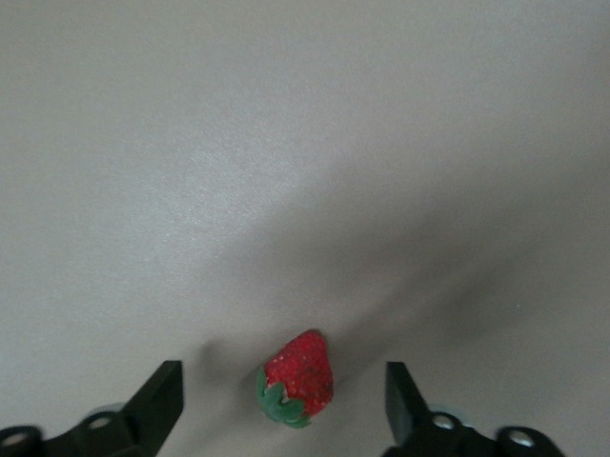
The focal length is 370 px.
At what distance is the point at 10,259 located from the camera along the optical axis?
0.17m

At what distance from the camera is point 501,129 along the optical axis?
0.532 feet

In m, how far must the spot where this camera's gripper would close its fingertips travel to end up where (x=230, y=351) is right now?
0.03

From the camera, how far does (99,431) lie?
10.1 cm

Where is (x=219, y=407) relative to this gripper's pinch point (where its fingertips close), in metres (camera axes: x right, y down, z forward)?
(-0.031, 0.020, 0.008)

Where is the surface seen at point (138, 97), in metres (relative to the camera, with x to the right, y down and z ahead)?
(-0.076, -0.061, 0.165)

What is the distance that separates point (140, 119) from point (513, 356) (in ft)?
0.66

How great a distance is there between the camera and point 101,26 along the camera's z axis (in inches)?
6.43

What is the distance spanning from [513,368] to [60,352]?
8.30 inches

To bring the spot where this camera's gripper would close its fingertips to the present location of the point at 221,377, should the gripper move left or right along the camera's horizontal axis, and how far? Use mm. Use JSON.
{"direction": "left", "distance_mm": 30}

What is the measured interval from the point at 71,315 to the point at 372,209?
14.7 cm

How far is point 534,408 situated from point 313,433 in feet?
0.34

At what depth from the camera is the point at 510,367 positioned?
169 mm

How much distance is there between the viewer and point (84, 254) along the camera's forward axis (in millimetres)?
169

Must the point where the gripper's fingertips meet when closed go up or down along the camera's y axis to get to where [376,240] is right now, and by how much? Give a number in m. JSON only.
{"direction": "up", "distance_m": 0.059}

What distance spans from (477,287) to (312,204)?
0.08 meters

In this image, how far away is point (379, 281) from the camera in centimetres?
16.8

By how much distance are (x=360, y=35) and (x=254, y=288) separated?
122 millimetres

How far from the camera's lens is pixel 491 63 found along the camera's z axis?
0.16 meters

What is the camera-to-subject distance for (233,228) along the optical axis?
6.59 inches

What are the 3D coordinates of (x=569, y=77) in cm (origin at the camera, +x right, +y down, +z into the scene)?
(11.5, -6.8, 16.0)

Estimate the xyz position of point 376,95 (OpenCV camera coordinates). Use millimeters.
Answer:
(30, -61, 163)
